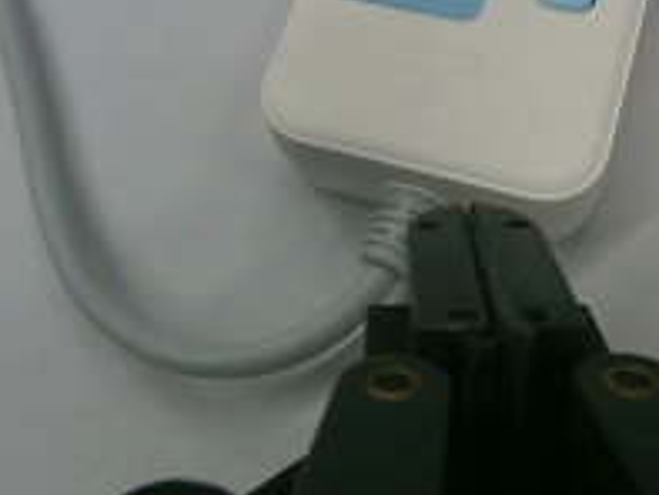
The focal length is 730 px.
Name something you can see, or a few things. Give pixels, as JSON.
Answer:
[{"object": "cable", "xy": [41, 175]}]

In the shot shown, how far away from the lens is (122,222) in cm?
17.9

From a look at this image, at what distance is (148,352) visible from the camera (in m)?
0.16

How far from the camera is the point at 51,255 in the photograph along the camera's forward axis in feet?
0.57

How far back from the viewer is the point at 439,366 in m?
0.08

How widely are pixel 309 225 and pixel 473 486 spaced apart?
96 millimetres

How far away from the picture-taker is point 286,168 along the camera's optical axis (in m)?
0.17

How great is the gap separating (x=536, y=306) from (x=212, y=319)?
9.9 cm

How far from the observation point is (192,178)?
179mm

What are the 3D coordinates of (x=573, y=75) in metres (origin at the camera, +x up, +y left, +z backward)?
(0.033, -0.047, -0.136)

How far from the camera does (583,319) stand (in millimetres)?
79

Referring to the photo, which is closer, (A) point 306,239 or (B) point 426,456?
(B) point 426,456

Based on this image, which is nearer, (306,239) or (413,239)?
(413,239)

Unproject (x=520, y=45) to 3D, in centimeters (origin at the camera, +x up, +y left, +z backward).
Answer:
(4.0, -3.8, -13.9)

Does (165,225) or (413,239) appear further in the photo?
(165,225)

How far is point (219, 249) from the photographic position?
0.17m

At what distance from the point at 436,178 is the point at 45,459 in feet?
0.34

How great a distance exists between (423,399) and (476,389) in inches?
0.44
